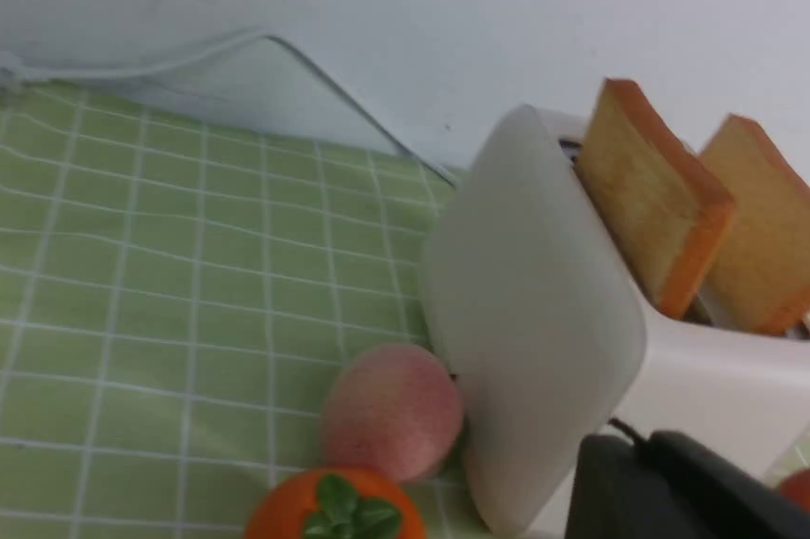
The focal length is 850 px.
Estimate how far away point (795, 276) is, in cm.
39.8
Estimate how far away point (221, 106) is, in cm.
71.8
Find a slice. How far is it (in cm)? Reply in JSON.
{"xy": [663, 202], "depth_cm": 39.5}
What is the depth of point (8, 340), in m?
0.475
